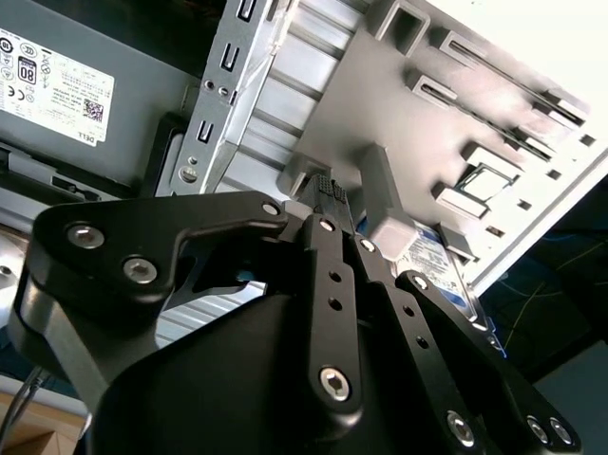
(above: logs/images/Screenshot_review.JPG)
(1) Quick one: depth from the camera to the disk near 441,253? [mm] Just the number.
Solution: 361
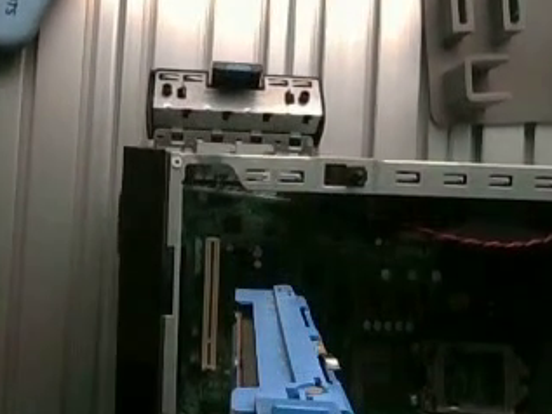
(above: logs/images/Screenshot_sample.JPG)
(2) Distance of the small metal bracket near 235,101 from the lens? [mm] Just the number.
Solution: 351
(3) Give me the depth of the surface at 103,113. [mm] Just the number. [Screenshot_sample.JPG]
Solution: 470
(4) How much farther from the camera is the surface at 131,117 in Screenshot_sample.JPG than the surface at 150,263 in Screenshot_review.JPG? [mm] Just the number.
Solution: 399
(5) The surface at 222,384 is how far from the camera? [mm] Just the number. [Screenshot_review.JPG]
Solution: 63
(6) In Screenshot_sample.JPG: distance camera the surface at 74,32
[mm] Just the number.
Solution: 469
